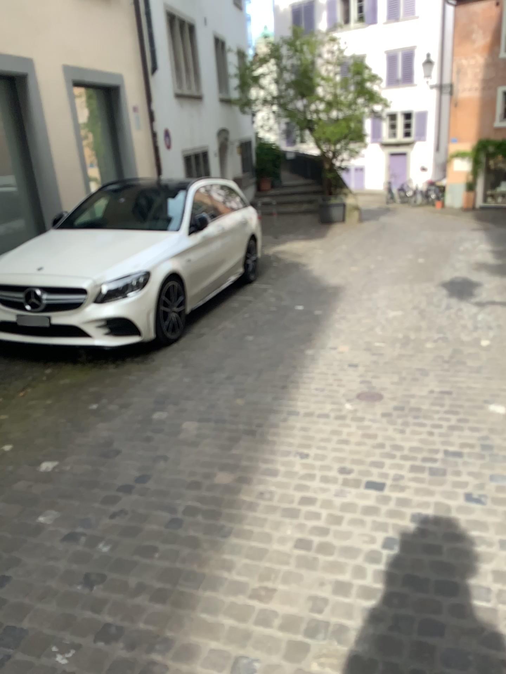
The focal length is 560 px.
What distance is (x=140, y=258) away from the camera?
4.93 metres

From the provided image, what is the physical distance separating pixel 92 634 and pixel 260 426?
1.66 metres

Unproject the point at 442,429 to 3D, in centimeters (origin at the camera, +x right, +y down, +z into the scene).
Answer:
(110, 57, 320)

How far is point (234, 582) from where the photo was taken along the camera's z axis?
2121 mm

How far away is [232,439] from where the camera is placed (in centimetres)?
325

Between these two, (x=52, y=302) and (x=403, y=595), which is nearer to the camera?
(x=403, y=595)

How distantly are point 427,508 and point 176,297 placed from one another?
3083 mm

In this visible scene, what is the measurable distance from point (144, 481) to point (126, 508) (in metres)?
0.24

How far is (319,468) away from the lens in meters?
2.87

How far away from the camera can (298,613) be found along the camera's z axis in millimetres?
1948

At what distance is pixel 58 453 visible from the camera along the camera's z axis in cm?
323

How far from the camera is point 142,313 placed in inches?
184

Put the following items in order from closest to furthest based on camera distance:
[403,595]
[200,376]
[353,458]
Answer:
[403,595]
[353,458]
[200,376]

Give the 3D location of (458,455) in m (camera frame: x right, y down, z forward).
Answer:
(1.08, 0.66, 2.91)

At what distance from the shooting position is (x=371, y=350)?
15.2ft

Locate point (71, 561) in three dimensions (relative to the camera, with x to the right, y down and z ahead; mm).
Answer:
(-747, 957, 2301)

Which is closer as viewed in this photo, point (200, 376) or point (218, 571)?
point (218, 571)

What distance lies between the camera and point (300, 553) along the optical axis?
7.40 ft

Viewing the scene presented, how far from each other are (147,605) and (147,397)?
6.68 feet

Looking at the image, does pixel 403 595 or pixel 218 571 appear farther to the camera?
pixel 218 571

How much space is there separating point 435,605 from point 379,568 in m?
0.25

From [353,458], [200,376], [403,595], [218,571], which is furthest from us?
[200,376]

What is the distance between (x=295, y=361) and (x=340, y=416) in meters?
1.08
